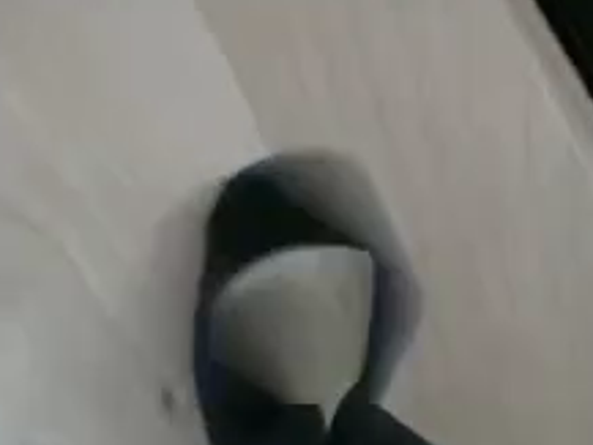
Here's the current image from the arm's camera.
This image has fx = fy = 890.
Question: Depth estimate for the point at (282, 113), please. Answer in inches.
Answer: 5.2 inches

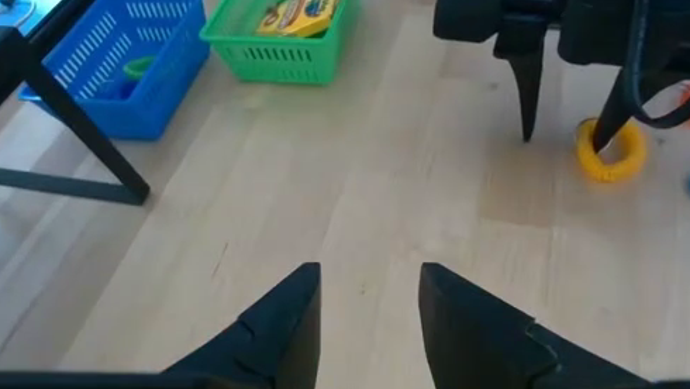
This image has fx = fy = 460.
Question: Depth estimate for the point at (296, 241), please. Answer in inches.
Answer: 12.3 inches

